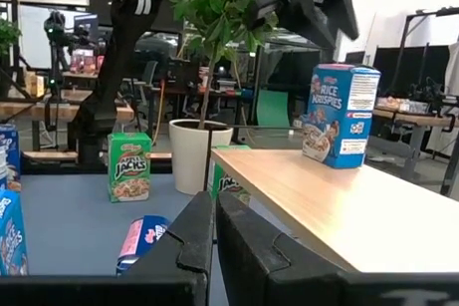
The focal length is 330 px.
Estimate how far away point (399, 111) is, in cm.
304.8
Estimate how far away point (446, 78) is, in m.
3.45
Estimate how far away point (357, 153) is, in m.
0.39
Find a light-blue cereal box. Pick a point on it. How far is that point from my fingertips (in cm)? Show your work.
Where the fingertips would meet: pixel (222, 213), depth: about 10.9 cm
Light-blue cereal box: pixel (341, 116), depth: about 37.8 cm
Forward = object depth - fingertip depth = 37.8 - 10.9 = 26.9 cm
Right of the fingertips: about 16.4 cm
Down from the fingertips: about -6.6 cm
Distance = sqrt(forward^2 + right^2 + down^2) = sqrt(26.9^2 + 16.4^2 + (-6.6)^2) = 32.2 cm
